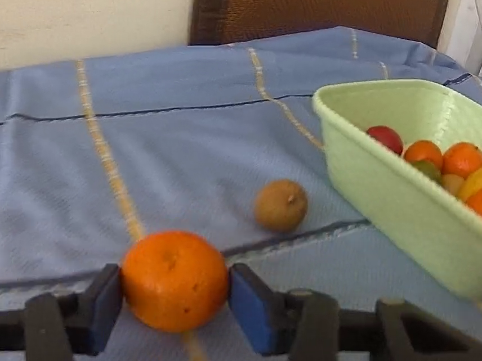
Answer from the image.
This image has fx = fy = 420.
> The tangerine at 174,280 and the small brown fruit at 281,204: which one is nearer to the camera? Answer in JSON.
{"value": "tangerine"}
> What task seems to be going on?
The gripper seems to be picking up an orange fruit.
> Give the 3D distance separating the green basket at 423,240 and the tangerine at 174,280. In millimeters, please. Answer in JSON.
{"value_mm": 135}
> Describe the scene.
A gripper is positioned around an orange citrus fruit on a blue cloth with yellow and dark stripes. A small brown fruit lies nearby, and a light green container holding colorful fruit stands on the right.
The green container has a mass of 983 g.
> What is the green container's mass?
The green container's mass is 983 g.
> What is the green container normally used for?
It is normally used for holding or storing things.
